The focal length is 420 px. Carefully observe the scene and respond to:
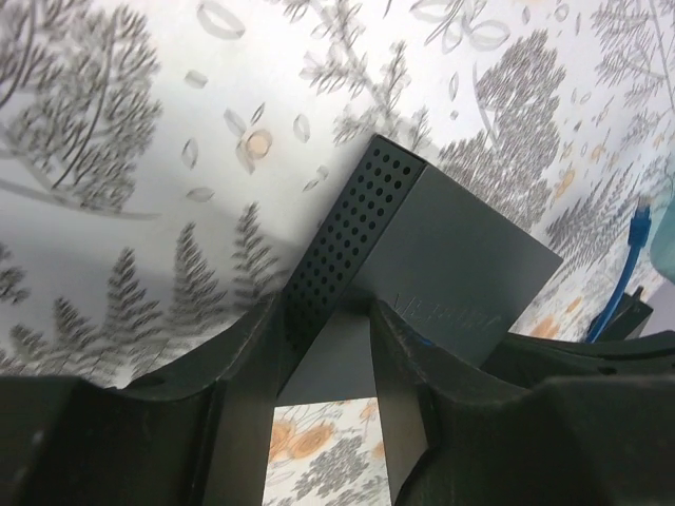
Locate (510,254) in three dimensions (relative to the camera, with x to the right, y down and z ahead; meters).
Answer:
(0.084, -0.001, 0.191)

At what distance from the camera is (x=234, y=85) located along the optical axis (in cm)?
10.3

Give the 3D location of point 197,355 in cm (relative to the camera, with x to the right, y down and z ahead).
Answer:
(-2.8, 2.1, 8.9)

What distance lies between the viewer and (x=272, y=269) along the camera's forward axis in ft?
0.48

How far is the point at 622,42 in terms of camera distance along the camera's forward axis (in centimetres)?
19.2

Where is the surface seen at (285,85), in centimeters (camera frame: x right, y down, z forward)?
(-1.2, -4.6, 11.0)

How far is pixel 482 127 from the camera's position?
0.17 metres

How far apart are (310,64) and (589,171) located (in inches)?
8.44

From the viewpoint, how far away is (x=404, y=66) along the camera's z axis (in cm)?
12.9

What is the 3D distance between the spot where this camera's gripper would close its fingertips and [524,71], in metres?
0.12

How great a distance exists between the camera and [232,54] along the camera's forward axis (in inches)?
3.88

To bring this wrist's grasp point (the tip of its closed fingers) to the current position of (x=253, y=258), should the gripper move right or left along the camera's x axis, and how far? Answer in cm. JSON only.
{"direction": "left", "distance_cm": 2.4}

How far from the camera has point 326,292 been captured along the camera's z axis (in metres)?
0.14

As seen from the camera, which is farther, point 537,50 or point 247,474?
point 537,50

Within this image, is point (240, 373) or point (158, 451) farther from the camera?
point (240, 373)

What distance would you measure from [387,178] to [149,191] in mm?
70

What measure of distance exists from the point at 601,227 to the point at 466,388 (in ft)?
1.04

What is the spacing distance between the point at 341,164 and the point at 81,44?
7.8cm

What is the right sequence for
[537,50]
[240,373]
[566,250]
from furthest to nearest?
1. [566,250]
2. [537,50]
3. [240,373]

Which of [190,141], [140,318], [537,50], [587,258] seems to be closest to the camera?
[190,141]

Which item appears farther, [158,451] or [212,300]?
[212,300]

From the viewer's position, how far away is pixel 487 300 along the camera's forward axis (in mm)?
205

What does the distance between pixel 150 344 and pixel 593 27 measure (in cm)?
21.5

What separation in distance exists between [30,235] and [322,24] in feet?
0.29

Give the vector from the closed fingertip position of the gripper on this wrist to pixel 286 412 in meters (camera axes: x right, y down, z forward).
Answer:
(-0.020, 0.059, 0.055)

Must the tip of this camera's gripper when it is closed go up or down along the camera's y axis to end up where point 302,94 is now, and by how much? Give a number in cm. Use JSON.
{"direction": "up", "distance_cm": 6.3}

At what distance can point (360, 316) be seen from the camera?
5.85 inches
